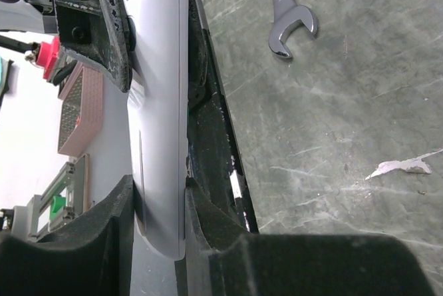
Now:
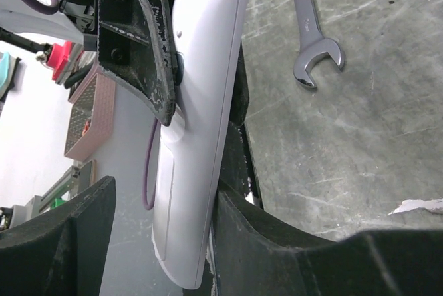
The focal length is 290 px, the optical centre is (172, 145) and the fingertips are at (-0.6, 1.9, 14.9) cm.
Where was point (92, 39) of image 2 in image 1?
[50, 20]
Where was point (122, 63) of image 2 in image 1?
[84, 42]
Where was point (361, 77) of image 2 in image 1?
[335, 41]
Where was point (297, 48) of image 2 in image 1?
[272, 19]
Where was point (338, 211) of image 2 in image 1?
[318, 180]
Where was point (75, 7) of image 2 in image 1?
out of view
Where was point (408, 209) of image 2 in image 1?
[384, 171]
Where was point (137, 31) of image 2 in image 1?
[91, 4]
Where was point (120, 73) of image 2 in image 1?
[81, 50]
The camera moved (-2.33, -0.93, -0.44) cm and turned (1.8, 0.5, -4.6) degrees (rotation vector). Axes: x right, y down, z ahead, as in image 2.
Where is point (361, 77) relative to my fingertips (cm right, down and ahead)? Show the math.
Match in image 1: (335, 41)
Lens distortion: small
Without the rotation = (335, 41) rotated by (-1.8, -0.5, 4.6) degrees = (337, 65)
Disparity in x = 337 − 361 = -24 px
Pixels from centre = 337 − 172 = 165 px
Depth = (focal length × move right − pixels from centre × move ahead) ÷ disparity = (290 × (-2.33) − 165 × (-0.44)) ÷ (-24) = (-675.7 − (-72.6)) ÷ (-24) = -603.1 ÷ (-24) = 25.1 cm
Right of the camera ≈ 16.6 cm
Down from the camera ≈ -6.0 cm
Offset = (right, down, depth) − fingertips = (16.6, -6.0, 25.1) − (-0.6, 1.9, 14.9) = (17.2, -7.9, 10.2) cm
Would the fingertips close on that exact spot? no
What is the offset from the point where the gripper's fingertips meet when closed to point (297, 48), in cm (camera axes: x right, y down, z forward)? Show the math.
Match in image 1: (272, 19)
Lens distortion: small
Without the rotation = (272, 19) rotated by (-1.8, -0.5, 4.6) degrees = (277, 38)
Disparity in x = 277 − 297 = -20 px
Pixels from centre = 277 − 172 = 105 px
Depth = (focal length × move right − pixels from centre × move ahead) ÷ disparity = (290 × (-2.33) − 105 × (-0.44)) ÷ (-20) = (-675.7 − (-46.2)) ÷ (-20) = -629.5 ÷ (-20) = 31.5 cm
Right of the camera ≈ 13.7 cm
Down from the camera ≈ -10.7 cm
Offset = (right, down, depth) − fingertips = (13.7, -10.7, 31.5) − (-0.6, 1.9, 14.9) = (14.3, -12.6, 16.6) cm
Would the fingertips close on that exact spot? no
